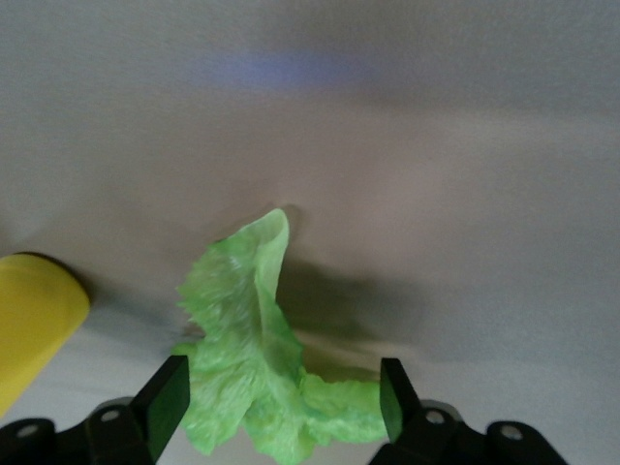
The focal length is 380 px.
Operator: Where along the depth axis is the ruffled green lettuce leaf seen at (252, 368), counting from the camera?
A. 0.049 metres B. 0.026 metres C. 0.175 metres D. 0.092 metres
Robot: C
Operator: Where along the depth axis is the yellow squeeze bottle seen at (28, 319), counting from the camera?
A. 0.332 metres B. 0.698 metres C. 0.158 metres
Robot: C
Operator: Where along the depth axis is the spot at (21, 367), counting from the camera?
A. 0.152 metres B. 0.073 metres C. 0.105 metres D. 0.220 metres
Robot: A
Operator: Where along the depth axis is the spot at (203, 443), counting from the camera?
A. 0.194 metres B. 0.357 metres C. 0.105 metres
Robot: A
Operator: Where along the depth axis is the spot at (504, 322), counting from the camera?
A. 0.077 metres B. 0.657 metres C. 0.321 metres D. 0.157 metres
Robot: D
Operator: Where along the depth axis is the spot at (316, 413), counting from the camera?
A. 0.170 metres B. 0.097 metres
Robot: A
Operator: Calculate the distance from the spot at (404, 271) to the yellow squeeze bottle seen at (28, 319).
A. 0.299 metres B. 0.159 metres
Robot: B
